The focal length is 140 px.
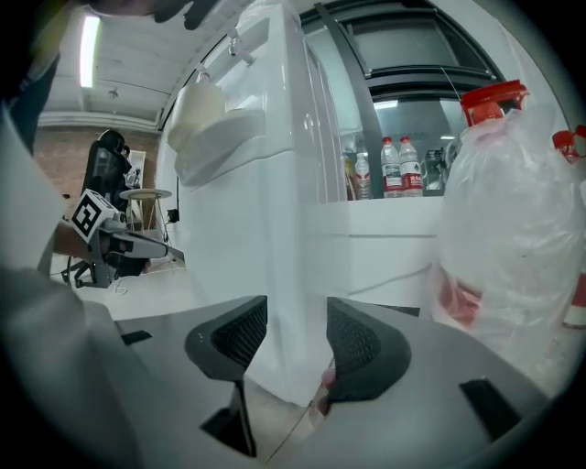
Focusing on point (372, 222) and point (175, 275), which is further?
point (175, 275)

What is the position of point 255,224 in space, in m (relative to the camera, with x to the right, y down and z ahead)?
(-0.037, -0.005, 0.130)

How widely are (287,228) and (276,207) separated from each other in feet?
0.07

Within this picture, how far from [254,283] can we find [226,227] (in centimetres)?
7.2

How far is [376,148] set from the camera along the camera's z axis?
479 millimetres

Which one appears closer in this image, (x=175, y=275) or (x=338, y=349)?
(x=338, y=349)

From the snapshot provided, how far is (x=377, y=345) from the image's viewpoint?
44 mm

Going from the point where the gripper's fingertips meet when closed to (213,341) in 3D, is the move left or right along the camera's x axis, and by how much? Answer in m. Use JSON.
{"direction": "left", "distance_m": 0.026}

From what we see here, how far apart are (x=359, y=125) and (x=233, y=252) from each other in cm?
81.7

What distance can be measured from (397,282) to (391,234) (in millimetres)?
123

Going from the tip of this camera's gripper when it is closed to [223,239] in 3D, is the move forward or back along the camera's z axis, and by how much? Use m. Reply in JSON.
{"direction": "forward", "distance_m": 0.053}

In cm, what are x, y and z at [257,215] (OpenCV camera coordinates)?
(-3.4, -1.3, 12.7)

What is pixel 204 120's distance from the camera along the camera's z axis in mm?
126

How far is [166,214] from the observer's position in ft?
5.48

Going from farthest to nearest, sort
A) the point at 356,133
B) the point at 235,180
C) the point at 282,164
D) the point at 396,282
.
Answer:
the point at 356,133, the point at 396,282, the point at 235,180, the point at 282,164

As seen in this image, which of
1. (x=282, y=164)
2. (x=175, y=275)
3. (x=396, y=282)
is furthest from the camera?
(x=175, y=275)

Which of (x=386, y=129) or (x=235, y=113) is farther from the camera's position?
(x=386, y=129)

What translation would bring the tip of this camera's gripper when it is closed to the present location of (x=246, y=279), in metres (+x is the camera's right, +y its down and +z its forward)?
(-0.046, 0.004, 0.042)

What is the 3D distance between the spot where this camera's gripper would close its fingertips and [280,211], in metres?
0.07

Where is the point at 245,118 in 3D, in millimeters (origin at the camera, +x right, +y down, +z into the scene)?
(-49, -115, 116)

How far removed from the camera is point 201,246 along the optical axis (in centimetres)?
17.0

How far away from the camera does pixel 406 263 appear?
27.7 cm

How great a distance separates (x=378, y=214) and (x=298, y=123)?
291 mm

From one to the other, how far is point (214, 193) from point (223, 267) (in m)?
0.10

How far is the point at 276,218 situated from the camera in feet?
0.39

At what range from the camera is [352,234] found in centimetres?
34.9

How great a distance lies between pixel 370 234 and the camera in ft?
1.06
